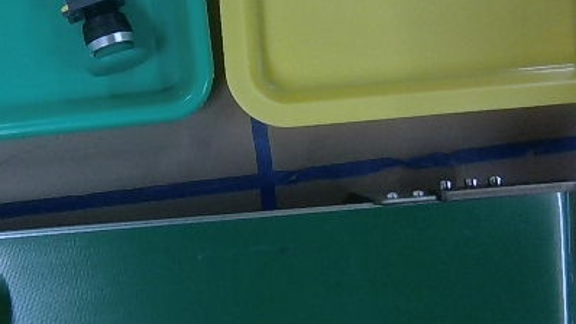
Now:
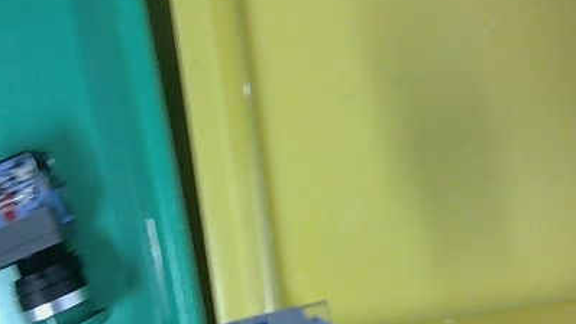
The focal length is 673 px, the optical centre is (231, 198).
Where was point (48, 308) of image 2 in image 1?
[105, 40]
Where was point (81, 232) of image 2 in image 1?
[128, 2]
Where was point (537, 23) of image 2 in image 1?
out of view
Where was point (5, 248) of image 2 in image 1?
out of view
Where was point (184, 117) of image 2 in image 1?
out of view
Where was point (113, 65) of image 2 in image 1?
out of view
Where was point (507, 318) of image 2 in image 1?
[414, 83]
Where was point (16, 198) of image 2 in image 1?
out of view
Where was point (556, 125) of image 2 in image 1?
out of view
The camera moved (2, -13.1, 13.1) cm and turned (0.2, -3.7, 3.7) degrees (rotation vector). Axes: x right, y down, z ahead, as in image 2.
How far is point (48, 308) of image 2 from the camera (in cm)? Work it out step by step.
Same point in image 1: (105, 40)
Lens distortion: small
With the camera's turn undone = (105, 40) rotated by (-0.2, 3.7, -3.7) degrees = (140, 51)
Shift in y = 51 - 308 = -257 px
Pixels from centre = 51 - 198 = -147 px
Depth = (focal length * move down - pixels from centre * move ahead) / shift = (673 * (-13.1) - (-147) * 13.1) / (-257) = (-8816.3 - (-1925.7)) / (-257) = -6890.6 / (-257) = 26.8 cm
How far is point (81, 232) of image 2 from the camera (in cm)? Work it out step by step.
Same point in image 1: (128, 2)
Lens distortion: small
With the camera's turn undone = (128, 2) rotated by (-0.2, 3.7, -3.7) degrees = (160, 12)
Shift in y = 12 - 232 = -220 px
Pixels from centre = 12 - 198 = -186 px
Depth = (focal length * move down - pixels from centre * move ahead) / shift = (673 * (-13.1) - (-186) * 13.1) / (-220) = (-8816.3 - (-2436.6)) / (-220) = -6379.7 / (-220) = 29.0 cm
